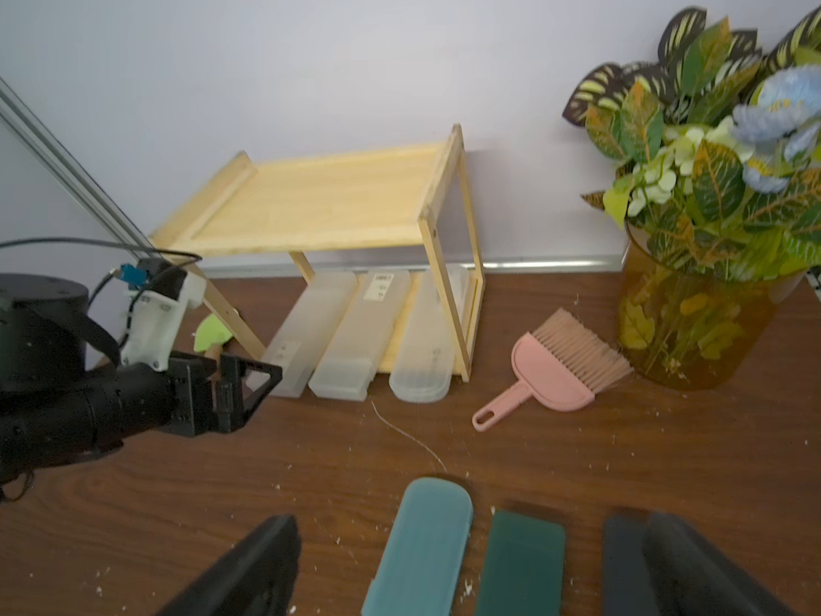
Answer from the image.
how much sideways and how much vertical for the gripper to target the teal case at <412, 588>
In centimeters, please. left: 4.4 cm, down: 27.4 cm
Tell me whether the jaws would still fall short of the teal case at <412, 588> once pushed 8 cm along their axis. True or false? true
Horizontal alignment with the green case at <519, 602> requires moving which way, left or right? right
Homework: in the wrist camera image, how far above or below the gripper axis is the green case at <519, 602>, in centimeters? down: 25.5 cm
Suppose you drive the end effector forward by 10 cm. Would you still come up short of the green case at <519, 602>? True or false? true
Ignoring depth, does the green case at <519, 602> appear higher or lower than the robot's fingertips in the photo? lower
